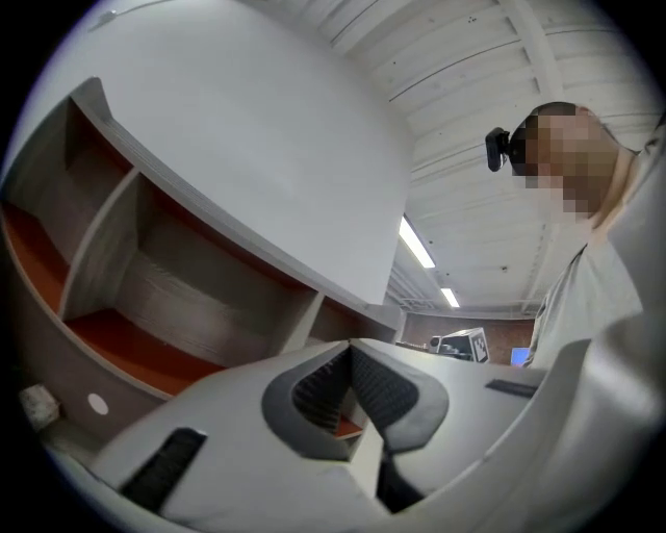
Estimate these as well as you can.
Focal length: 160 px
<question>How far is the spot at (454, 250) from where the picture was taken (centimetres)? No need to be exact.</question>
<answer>225 centimetres</answer>
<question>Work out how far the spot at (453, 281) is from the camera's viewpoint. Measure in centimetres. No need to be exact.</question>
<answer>306 centimetres</answer>
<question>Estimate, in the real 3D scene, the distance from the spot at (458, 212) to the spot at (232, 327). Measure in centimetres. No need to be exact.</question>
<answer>231 centimetres</answer>
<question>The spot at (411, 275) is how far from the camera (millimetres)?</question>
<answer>3501 millimetres</answer>
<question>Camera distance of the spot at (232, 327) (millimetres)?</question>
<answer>248 millimetres</answer>
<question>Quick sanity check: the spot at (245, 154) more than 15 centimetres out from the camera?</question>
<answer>Yes</answer>
